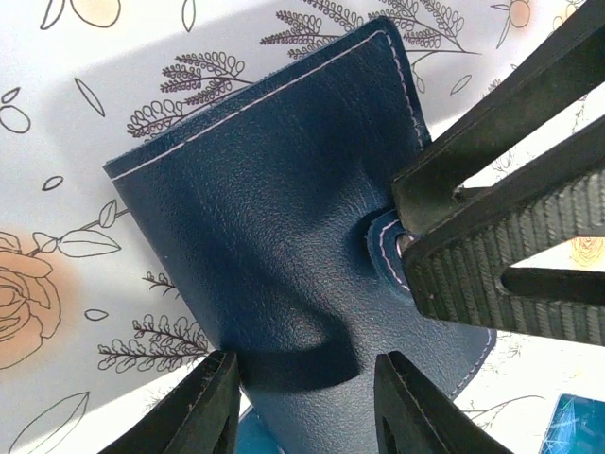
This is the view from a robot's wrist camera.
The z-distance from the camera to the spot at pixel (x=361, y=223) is 0.096 m.
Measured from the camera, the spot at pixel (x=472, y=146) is 0.089 m away.
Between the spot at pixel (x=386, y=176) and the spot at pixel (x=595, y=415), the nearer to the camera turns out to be the spot at pixel (x=386, y=176).
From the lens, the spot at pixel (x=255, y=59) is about 0.099 m away.
